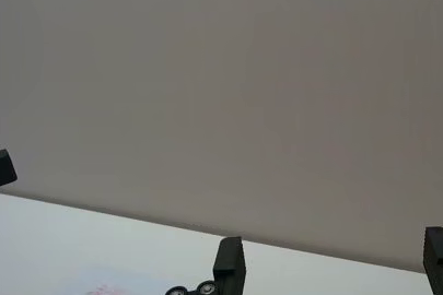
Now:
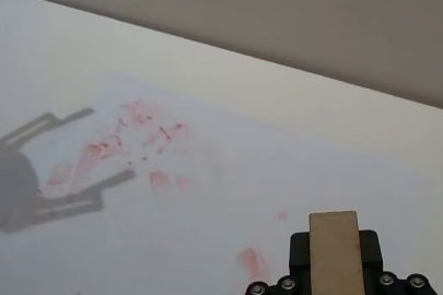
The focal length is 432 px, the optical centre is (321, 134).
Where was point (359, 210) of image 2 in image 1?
out of view
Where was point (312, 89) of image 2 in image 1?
[262, 259]
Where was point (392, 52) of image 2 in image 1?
[326, 223]
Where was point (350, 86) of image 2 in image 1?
[295, 254]
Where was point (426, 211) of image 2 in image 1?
out of view
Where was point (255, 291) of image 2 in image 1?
on the gripper
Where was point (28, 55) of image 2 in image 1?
[0, 252]
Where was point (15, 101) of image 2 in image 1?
out of view
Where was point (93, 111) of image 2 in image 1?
out of view
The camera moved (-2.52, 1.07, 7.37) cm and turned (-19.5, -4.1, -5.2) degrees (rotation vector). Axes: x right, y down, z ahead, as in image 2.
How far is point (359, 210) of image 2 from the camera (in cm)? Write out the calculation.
Same point in image 1: out of view, so can't triangulate
Depth ≈ 31.1 cm
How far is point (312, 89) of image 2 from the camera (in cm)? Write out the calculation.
Same point in image 1: (262, 259)
Lens distortion: small
Corrected for the turn = (262, 259) rotated by (19.5, 4.1, 5.2) degrees = (291, 104)
Disparity in x = 291 − 312 = -21 px
Pixels from centre = 291 − 321 = -30 px
Depth = (focal length × move right − pixels from centre × move ahead) ÷ disparity = (432 × (-2.52) − (-30) × 7.37) ÷ (-21) = (-1088.64 − (-221.1)) ÷ (-21) = -867.54 ÷ (-21) = 41.3 cm
